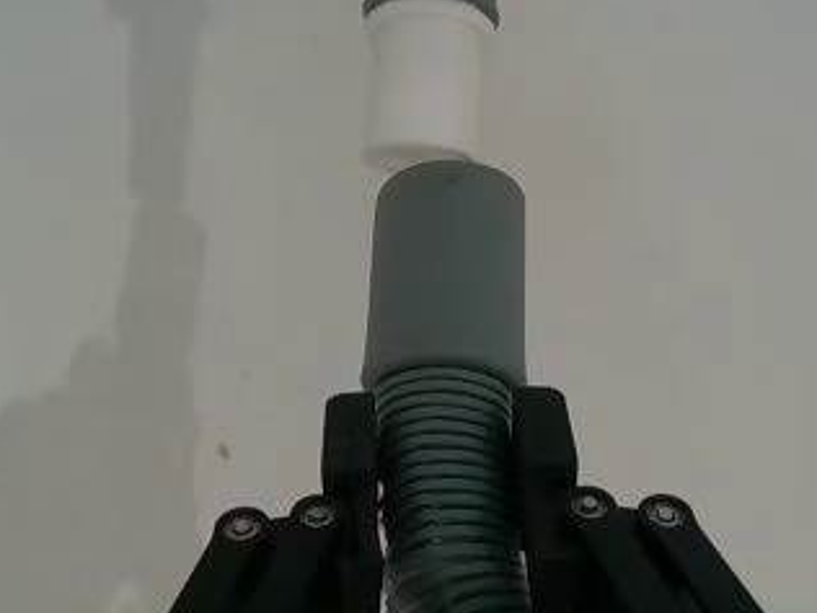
- Need depth of the plain grey cuff from the camera. Tell me briefly.
- The plain grey cuff sits 16.4cm from the camera.
- I'm wondering whether the plain grey cuff is less wide than 1cm. True or false?
- false
